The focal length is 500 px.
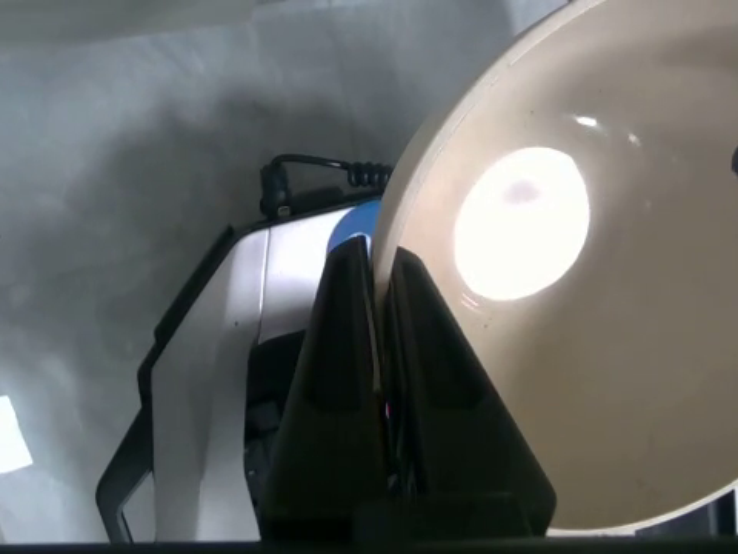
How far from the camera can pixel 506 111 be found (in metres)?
0.155

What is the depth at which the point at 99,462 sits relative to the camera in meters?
0.639

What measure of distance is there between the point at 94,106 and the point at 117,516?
1.448 ft

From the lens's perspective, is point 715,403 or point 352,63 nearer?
point 715,403

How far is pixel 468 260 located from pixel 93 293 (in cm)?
55.9

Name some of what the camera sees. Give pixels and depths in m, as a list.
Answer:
- cream bowl (615, 308): 0.197 m

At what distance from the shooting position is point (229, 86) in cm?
60.7

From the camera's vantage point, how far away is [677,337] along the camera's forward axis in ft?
0.630

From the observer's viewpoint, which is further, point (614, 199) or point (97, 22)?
point (97, 22)

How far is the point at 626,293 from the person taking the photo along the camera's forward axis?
0.196 m

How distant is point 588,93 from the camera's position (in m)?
0.161

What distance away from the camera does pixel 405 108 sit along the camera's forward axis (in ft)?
2.288

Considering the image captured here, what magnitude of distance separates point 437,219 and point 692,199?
0.094 metres

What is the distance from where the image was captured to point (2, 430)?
58.7 centimetres

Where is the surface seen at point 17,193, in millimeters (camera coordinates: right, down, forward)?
(-401, -96, 542)

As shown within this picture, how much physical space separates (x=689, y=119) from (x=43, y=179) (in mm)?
614

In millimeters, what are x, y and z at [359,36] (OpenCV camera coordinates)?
(-14, -314, 654)

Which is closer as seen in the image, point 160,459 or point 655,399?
point 655,399
